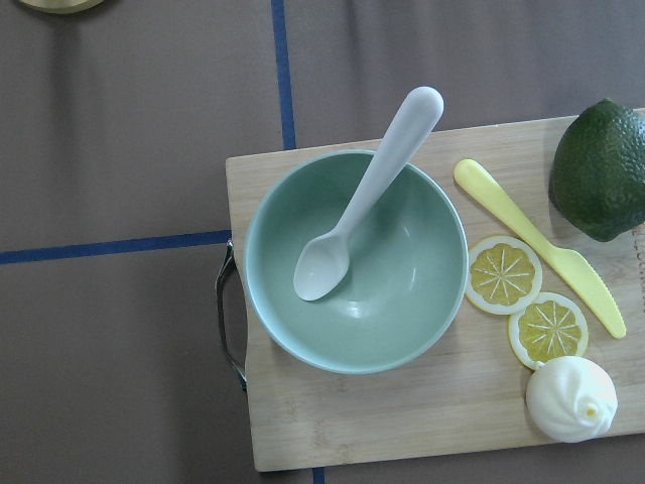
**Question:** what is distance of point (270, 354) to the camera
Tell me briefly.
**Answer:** 352 millimeters or so.

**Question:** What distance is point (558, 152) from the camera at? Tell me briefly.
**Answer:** 330 millimeters or so.

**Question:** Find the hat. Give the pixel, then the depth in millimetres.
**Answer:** I don't see the hat anywhere in the frame.

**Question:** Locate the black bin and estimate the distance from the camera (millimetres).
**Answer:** No black bin in view, so I can't say.

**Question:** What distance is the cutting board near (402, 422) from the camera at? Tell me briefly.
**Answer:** Somewhere near 344 millimeters.

